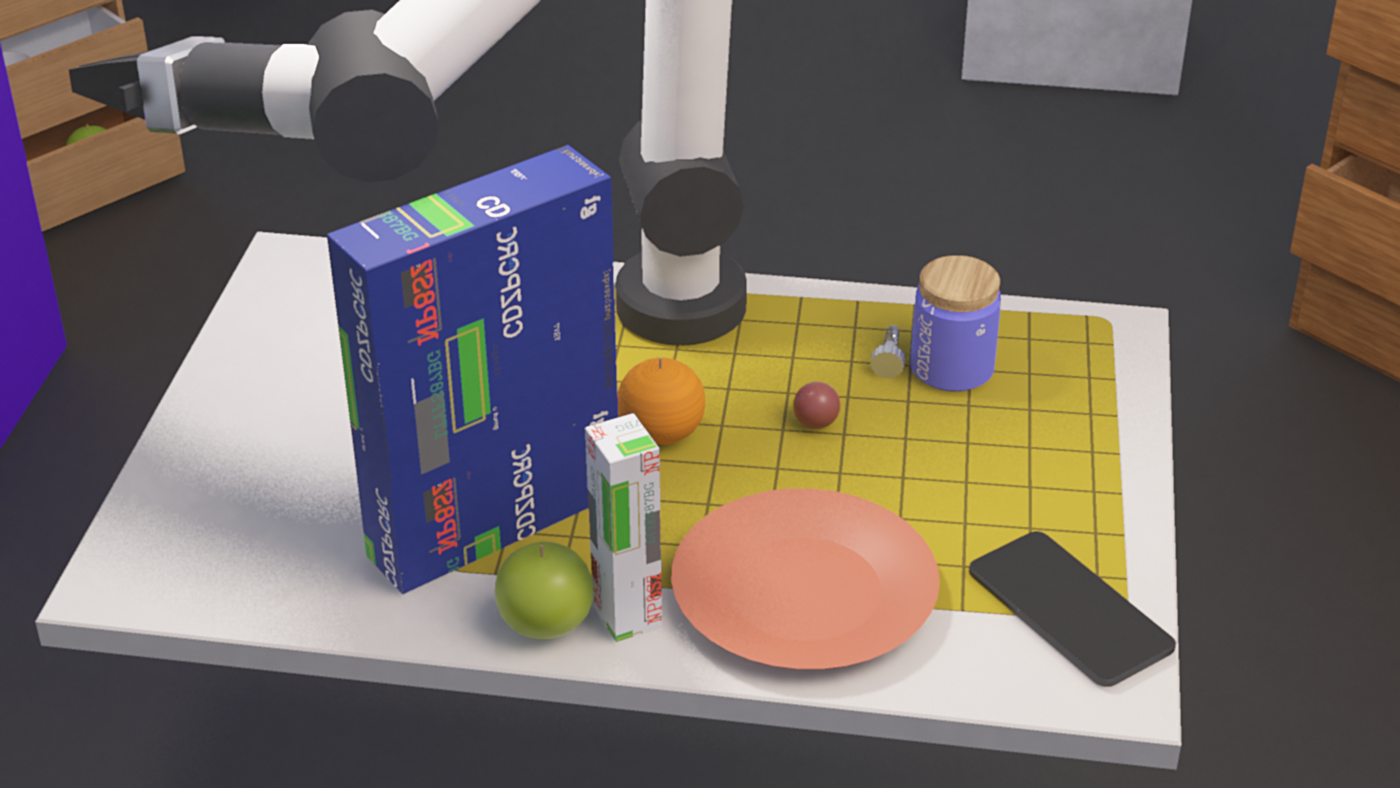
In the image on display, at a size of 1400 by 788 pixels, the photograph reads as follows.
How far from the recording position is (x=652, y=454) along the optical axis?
60.75 inches

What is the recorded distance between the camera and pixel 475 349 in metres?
1.59

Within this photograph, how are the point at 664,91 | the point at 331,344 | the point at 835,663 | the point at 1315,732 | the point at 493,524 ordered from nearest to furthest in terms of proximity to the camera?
the point at 835,663 < the point at 493,524 < the point at 664,91 < the point at 331,344 < the point at 1315,732

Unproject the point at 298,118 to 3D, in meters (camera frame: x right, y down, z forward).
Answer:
(-0.294, -0.201, 1.602)

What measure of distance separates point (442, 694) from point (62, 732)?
17.19 inches

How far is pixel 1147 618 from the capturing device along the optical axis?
1642 millimetres

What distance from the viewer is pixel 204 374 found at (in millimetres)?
1901

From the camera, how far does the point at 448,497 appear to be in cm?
165.2

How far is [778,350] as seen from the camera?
1926mm

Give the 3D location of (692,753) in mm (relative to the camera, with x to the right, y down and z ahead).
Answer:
(-9, 410, 2498)

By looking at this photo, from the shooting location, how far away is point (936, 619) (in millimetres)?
1655

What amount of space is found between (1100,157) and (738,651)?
210.4cm

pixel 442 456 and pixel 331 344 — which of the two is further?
pixel 331 344

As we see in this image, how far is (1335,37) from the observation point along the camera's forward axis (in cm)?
279.7

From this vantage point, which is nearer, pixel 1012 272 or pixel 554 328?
pixel 554 328

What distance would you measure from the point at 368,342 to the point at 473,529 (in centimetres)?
21.2

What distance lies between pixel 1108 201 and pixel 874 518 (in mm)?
1819
